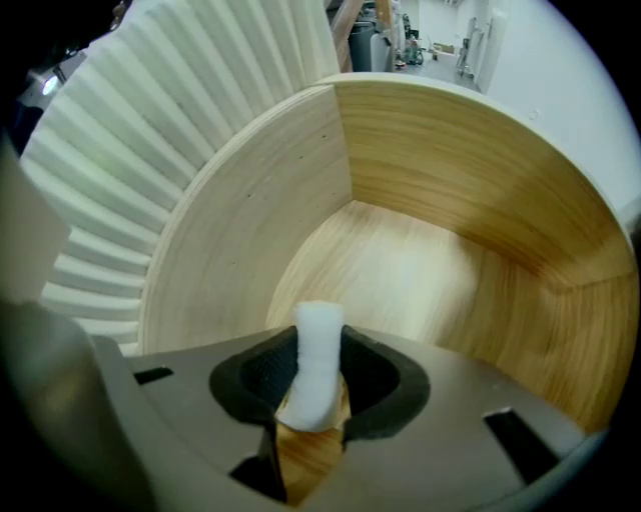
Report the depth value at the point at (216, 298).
~78 millimetres
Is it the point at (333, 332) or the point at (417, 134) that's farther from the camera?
the point at (333, 332)
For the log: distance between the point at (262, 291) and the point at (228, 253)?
~52 millimetres
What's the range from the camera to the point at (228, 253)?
~78 millimetres
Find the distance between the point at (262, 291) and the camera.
~119 millimetres
